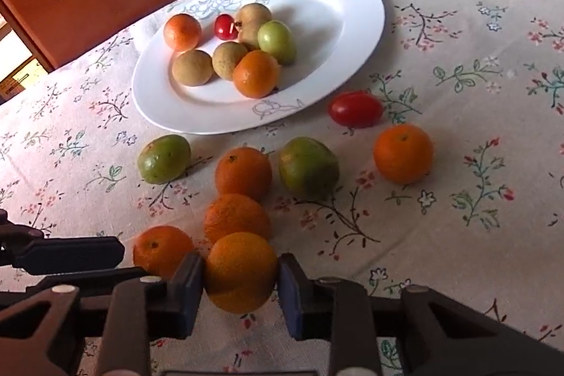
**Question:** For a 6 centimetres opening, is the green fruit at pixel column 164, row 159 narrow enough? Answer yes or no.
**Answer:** Yes

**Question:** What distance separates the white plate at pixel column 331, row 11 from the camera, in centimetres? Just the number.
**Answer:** 29

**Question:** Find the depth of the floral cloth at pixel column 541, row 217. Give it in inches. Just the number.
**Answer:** 6

